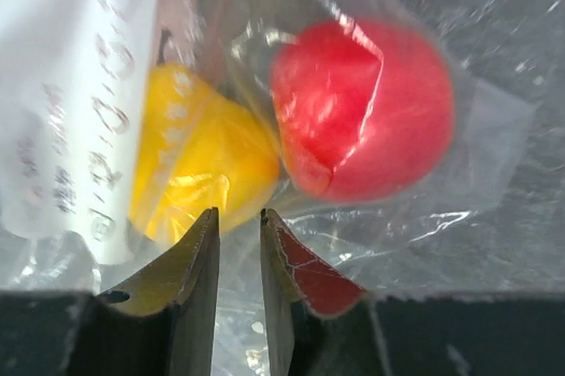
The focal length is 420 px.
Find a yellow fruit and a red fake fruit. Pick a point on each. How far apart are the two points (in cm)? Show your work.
Yellow fruit: at (206, 155), depth ~ 18.0 cm
Red fake fruit: at (362, 87), depth ~ 16.8 cm
Gap in the image plane ~ 6.9 cm
Depth gap = 18.0 - 16.8 = 1.2 cm
Straight-line distance = sqrt(gap in the image plane**2 + depth gap**2) = sqrt(6.9**2 + 1.2**2) = 7.0 cm
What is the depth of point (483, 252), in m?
0.21
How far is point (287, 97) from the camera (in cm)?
17.9
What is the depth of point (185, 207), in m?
0.18
